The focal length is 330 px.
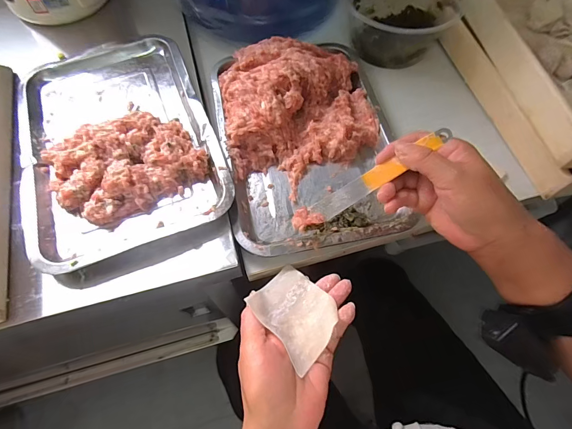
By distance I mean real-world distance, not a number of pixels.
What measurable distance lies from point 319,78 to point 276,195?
0.544ft

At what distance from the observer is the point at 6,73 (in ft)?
1.384

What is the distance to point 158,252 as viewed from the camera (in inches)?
12.96

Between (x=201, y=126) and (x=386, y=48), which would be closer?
(x=201, y=126)

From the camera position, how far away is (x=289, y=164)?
399mm

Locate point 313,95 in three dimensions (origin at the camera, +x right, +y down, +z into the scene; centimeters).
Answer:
(3.6, -15.4, 42.9)

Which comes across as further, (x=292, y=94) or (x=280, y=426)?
(x=292, y=94)

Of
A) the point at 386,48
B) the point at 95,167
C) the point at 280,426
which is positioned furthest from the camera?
the point at 386,48

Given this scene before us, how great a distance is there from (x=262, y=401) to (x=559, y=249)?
26.2 cm

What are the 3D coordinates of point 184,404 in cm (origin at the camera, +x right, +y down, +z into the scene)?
(-28.4, 52.9, 92.2)

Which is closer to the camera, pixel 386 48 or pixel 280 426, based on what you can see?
pixel 280 426

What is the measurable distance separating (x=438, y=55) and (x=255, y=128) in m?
0.323

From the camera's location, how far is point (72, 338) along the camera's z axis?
100.8cm

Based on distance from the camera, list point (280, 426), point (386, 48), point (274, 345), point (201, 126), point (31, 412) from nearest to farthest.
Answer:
1. point (280, 426)
2. point (274, 345)
3. point (201, 126)
4. point (386, 48)
5. point (31, 412)

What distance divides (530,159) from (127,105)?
1.601ft

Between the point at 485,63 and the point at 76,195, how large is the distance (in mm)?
509

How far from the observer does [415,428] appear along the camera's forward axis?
1.152 ft

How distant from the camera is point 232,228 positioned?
0.347m

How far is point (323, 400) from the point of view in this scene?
0.272 m

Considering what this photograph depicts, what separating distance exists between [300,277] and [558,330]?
0.736 ft

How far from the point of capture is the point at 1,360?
884mm

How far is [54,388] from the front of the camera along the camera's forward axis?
821 millimetres

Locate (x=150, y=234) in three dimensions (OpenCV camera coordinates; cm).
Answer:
(-13.2, 2.0, 32.5)
